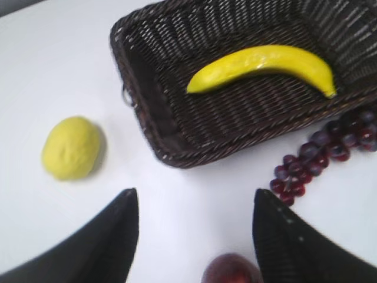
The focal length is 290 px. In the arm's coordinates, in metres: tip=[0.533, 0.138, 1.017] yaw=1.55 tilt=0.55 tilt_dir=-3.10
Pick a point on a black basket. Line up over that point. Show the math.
Black basket: pixel (147, 118)
Spot straight below the gripper: (200, 196)
Error right in the picture ~ -0.061 m
Error up in the picture ~ 0.088 m
Picture right, in the arm's axes = (cos(yaw), sin(yaw)) = (cos(1.55), sin(1.55)) = (0.021, 1.000)
Picture up, in the arm's axes = (-sin(yaw), cos(yaw)) = (-1.000, 0.021)
Move = error right * picture right + error up * picture up = -0.061 * (0.021, 1.000) + 0.088 * (-1.000, 0.021) = (-0.089, -0.059) m
Target = tip + move = (0.533, 0.138) + (-0.089, -0.059) = (0.444, 0.079) m
Length of the move = sqrt((-0.089)**2 + (-0.059)**2) = 0.107 m
Lined up to begin with (within 0.02 m)? 0.107 >= 0.02, so no
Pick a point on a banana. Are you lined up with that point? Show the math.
Banana: pixel (264, 64)
Spot straight below the gripper: (200, 196)
Error right in the picture ~ 0.084 m
Error up in the picture ~ 0.169 m
Picture right, in the arm's axes = (cos(yaw), sin(yaw)) = (cos(1.55), sin(1.55)) = (0.021, 1.000)
Picture up, in the arm's axes = (-sin(yaw), cos(yaw)) = (-1.000, 0.021)
Move = error right * picture right + error up * picture up = 0.084 * (0.021, 1.000) + 0.169 * (-1.000, 0.021) = (-0.167, 0.088) m
Target = tip + move = (0.533, 0.138) + (-0.167, 0.088) = (0.366, 0.226) m
Length of the move = sqrt((-0.167)**2 + 0.088**2) = 0.189 m
Lined up (within 0.02 m)? 0.189 >= 0.02, so no
